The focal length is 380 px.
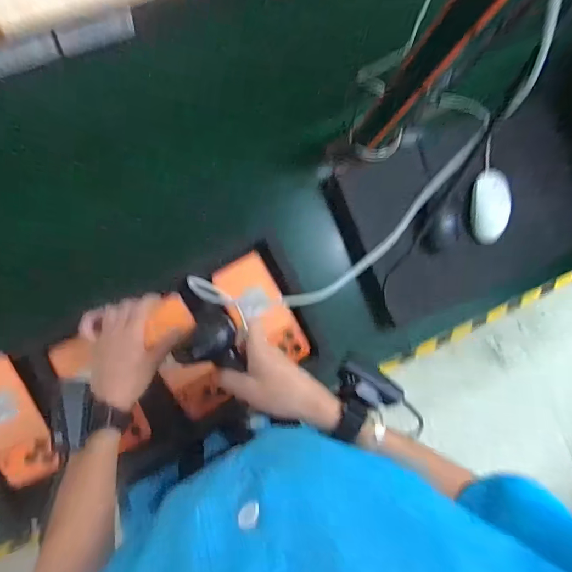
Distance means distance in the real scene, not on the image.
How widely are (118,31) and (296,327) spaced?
1.334 feet

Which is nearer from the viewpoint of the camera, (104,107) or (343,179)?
(104,107)

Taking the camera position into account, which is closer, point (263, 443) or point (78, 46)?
point (78, 46)

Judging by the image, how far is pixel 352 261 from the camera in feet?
2.248

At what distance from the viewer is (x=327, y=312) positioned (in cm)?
69.6

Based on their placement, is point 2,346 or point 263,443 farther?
point 2,346

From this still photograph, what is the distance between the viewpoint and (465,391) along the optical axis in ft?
5.467

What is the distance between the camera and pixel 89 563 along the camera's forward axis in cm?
34.3

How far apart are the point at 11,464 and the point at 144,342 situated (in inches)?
9.19

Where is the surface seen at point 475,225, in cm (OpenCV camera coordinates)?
(32.4, -10.0, 69.7)

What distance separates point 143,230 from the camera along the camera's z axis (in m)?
0.551

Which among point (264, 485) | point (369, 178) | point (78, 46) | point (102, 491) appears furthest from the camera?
point (369, 178)

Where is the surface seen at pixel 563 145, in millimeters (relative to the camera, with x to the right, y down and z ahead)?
(527, -264, 797)

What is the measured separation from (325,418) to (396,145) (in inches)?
18.53

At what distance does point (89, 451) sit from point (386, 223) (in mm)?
550

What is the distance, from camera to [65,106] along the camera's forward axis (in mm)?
438

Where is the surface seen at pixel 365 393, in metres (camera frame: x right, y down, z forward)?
(0.080, 0.111, 0.393)

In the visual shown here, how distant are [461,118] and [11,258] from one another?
2.259 feet

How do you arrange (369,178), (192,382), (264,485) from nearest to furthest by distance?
(264,485)
(192,382)
(369,178)

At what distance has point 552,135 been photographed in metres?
0.811

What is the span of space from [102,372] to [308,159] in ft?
1.558

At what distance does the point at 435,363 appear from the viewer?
1752 mm

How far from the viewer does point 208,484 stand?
13.34 inches
